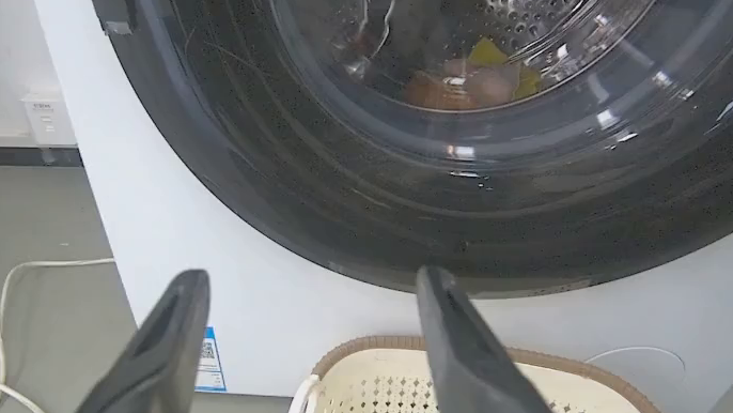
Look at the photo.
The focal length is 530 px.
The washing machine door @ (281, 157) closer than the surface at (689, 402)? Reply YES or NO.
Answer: YES
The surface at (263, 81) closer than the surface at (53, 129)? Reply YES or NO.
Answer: YES
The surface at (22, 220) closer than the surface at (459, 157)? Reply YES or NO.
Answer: NO
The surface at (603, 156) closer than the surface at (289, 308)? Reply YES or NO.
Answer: YES
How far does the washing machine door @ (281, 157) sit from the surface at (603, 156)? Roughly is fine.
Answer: 23 centimeters
